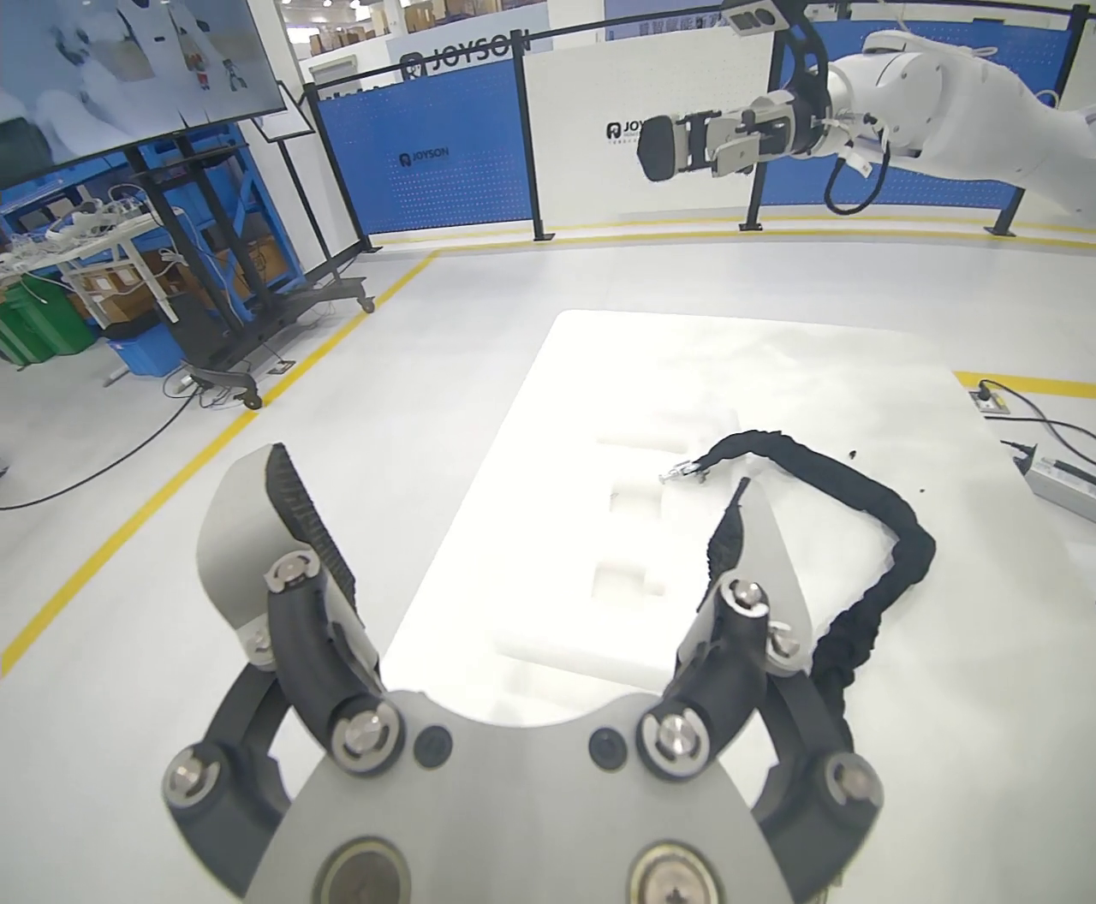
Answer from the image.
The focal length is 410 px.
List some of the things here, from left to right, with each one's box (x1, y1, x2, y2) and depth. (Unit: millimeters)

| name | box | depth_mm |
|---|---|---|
| cardboard box | [69, 252, 213, 322] | 2239 |
| blue plastic bin | [108, 324, 182, 377] | 2301 |
| black monitor stand | [125, 136, 374, 407] | 1952 |
| cardboard box | [216, 235, 289, 299] | 2693 |
| blue fence panel | [319, 61, 532, 233] | 2852 |
| black sleeved cable | [695, 431, 936, 746] | 295 |

